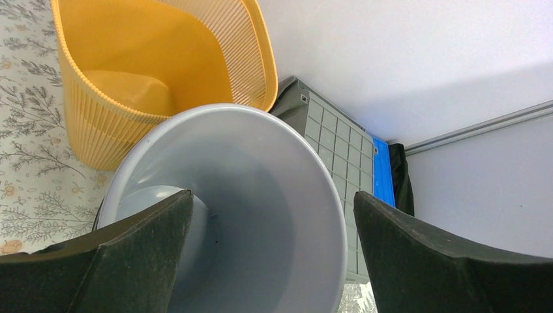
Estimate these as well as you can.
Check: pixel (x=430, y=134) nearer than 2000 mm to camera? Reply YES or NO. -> YES
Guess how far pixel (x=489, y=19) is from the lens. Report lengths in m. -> 0.545
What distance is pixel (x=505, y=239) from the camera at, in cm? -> 78.0
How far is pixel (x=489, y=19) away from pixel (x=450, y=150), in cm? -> 50.8
